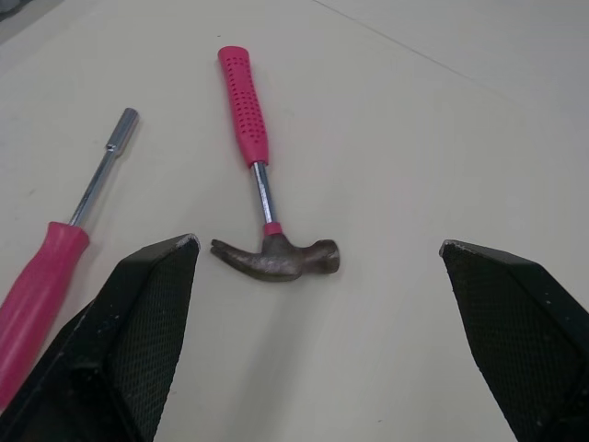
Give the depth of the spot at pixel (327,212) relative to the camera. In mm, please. 223 mm
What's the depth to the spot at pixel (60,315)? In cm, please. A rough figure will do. 17 cm
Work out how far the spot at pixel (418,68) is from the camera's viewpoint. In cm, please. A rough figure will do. 31 cm
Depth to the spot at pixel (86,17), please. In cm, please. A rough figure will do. 24 cm
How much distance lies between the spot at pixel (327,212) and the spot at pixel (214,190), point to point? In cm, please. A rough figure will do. 7 cm
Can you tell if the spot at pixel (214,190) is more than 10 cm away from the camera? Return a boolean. true
